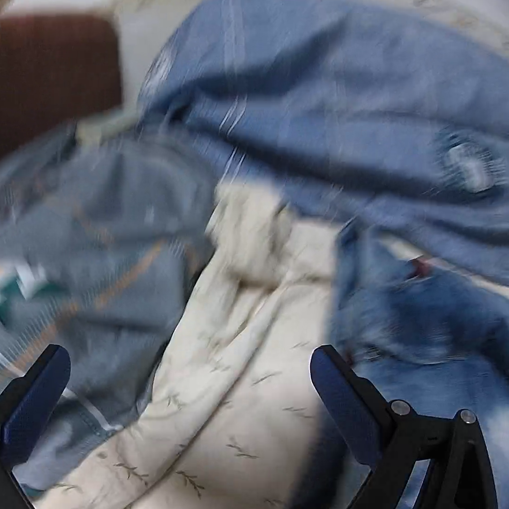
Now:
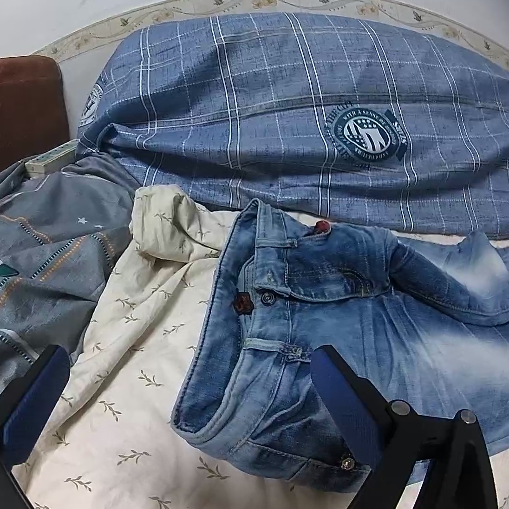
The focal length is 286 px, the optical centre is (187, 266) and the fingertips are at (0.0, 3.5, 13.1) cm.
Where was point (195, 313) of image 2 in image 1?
[291, 360]
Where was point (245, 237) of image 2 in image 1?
[347, 270]
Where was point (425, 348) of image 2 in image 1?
[495, 424]
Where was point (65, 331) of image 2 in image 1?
[133, 376]
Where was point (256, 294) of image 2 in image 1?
[359, 347]
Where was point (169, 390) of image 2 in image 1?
[264, 464]
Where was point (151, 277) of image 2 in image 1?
[234, 302]
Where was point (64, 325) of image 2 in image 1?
[133, 370]
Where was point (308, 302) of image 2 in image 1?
[408, 363]
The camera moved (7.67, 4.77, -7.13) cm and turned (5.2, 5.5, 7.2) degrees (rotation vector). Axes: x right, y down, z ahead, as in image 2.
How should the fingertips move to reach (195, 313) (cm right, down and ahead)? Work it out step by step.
Match in image 1: (291, 360)
Lens distortion: too large to triangulate
Estimated depth ≈ 31.9 cm
Right of the camera = (x - centre x) * depth / focal length = (195 - 187) * 31.9 / 286 = 0.9 cm
Down from the camera = (y - centre y) * depth / focal length = (313 - 266) * 31.9 / 286 = 5.2 cm
From the fingertips = (right, down, depth) - fingertips = (0.9, 5.2, 31.9) - (0.0, 3.5, 13.1) = (0.9, 1.7, 18.8) cm
If I closed now, would that point be between the fingertips? no
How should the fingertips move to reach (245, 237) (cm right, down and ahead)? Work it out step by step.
Match in image 1: (347, 270)
Lens distortion: too large to triangulate
Estimated depth ≈ 37.4 cm
Right of the camera ≈ 7.7 cm
Down from the camera ≈ -3.9 cm
From the fingertips = (right, down, depth) - fingertips = (7.7, -3.9, 37.4) - (0.0, 3.5, 13.1) = (7.7, -7.4, 24.3) cm
If I closed now, would that point be between the fingertips? no
